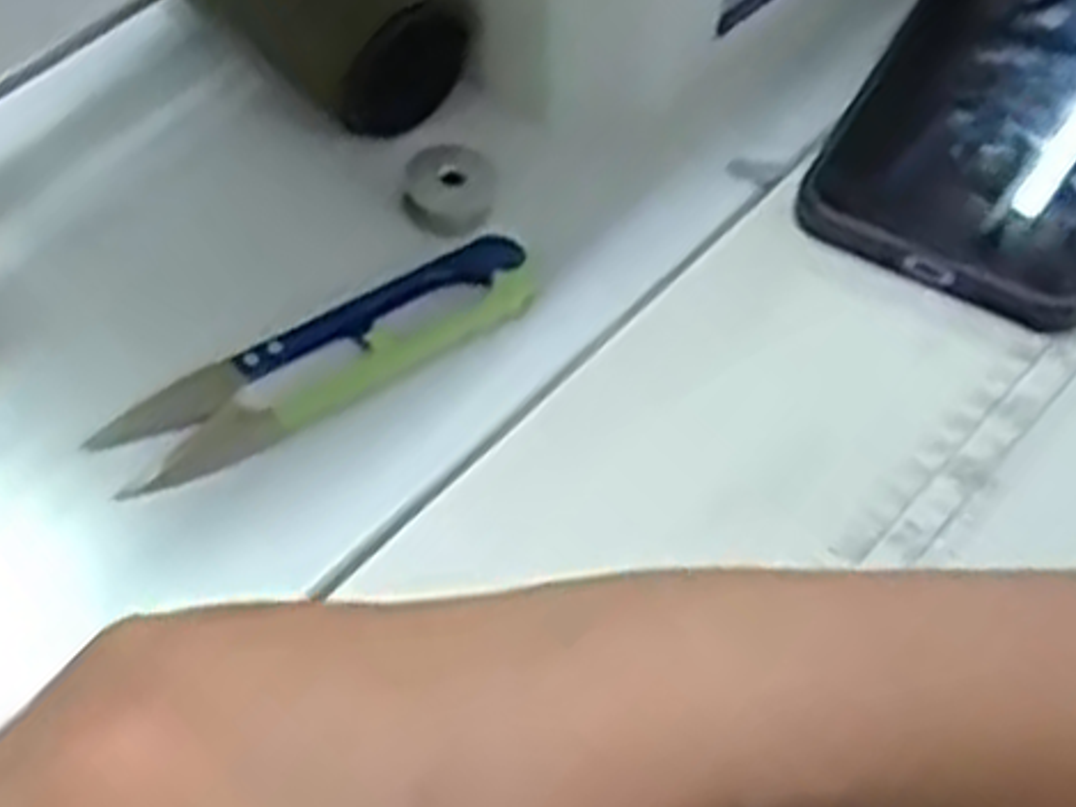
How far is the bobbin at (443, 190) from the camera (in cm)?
45.5
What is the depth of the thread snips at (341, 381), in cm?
42.4
